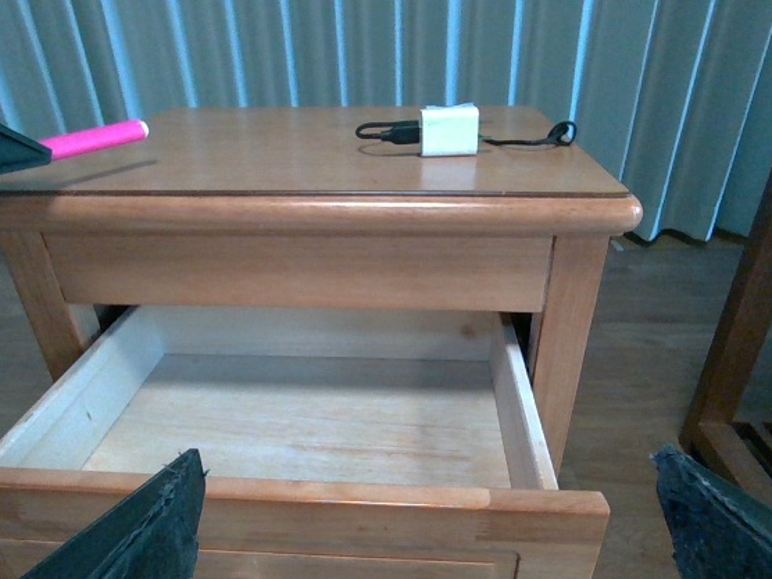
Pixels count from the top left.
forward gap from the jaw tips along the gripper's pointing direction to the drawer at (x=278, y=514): 10.9cm
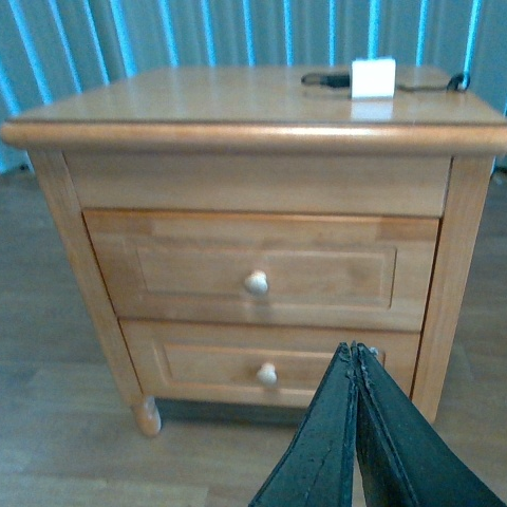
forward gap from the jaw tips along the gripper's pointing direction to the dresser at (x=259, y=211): 31.4cm
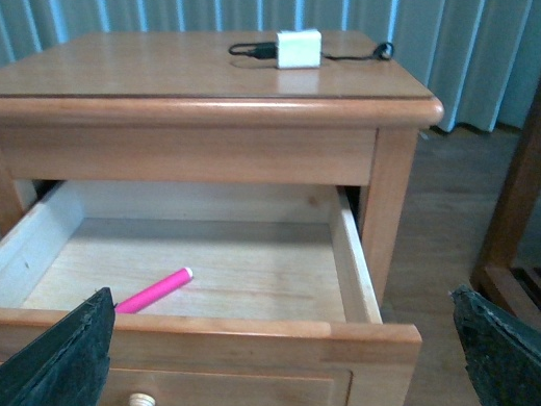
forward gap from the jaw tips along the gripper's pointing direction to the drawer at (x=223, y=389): 10.4cm
